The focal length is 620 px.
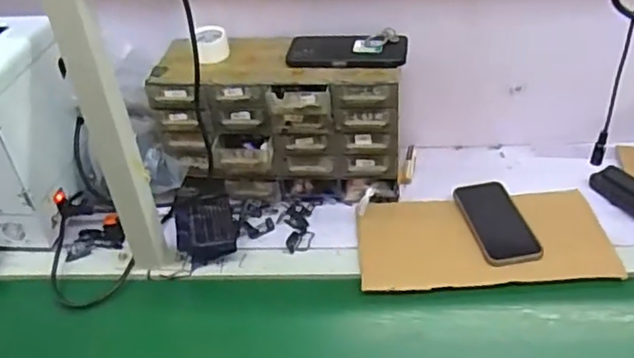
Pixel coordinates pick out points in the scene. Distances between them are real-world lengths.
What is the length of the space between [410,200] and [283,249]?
0.699ft

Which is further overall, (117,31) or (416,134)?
(416,134)

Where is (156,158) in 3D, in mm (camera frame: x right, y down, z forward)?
(-243, -31, 937)

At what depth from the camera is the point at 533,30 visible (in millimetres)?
931

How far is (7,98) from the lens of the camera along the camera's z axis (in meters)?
0.800

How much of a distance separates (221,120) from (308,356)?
13.57 inches

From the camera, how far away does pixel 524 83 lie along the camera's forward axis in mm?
984

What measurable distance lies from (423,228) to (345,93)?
0.733 feet

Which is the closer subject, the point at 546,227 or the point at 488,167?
the point at 546,227

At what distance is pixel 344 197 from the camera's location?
0.950 metres

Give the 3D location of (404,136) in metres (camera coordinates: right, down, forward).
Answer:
(0.153, -0.074, 1.076)

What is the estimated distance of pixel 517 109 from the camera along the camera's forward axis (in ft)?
3.320

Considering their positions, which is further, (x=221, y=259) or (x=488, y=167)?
(x=488, y=167)

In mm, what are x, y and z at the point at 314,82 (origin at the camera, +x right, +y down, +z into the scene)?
(-3, -130, 832)

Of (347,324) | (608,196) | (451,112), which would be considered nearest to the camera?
(347,324)

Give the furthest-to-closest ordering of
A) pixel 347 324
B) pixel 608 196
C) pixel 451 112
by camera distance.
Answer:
1. pixel 451 112
2. pixel 608 196
3. pixel 347 324

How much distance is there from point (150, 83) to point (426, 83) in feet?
1.467

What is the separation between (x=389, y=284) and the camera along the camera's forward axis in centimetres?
81.3

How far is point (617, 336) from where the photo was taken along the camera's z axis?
0.740 meters

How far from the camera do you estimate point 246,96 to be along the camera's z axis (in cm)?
83.9

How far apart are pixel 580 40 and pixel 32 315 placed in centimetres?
86.1

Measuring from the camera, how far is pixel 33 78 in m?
0.849

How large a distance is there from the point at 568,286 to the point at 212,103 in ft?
1.751
